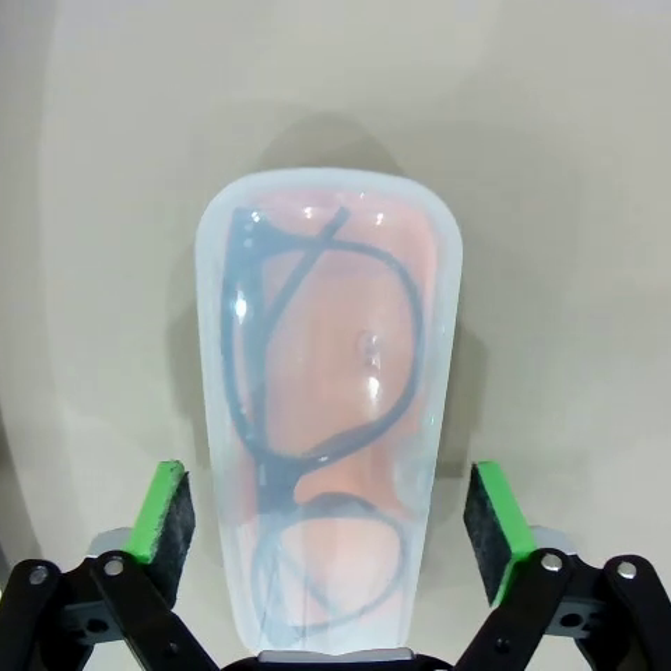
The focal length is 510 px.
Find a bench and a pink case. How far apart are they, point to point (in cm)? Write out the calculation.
Bench: pixel (590, 210), depth ≈ 12.8 cm
Pink case: pixel (325, 348), depth ≈ 13.2 cm
Difference across the image ≈ 8.2 cm
Depth difference = 13.2 − 12.8 = 0.4 cm
Total distance = √(difference across the image² + depth difference²) = √(8.2² + 0.4²) = 8.2 cm
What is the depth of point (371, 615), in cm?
17.3
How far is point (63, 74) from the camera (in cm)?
10.9
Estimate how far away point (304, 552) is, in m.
0.16
